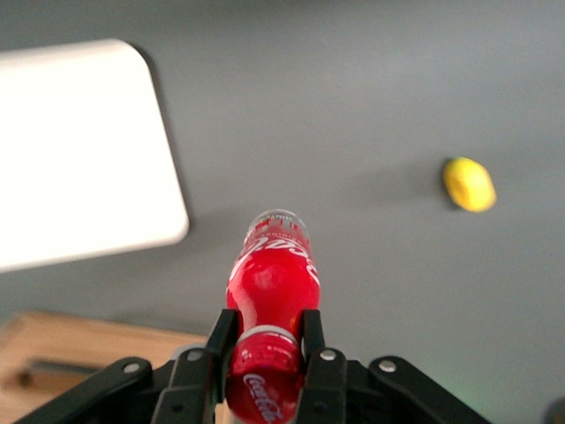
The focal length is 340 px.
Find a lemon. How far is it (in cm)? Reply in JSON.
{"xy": [469, 184], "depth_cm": 47.3}
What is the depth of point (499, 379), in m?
0.69
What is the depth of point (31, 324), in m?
0.50
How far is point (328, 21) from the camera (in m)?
0.42
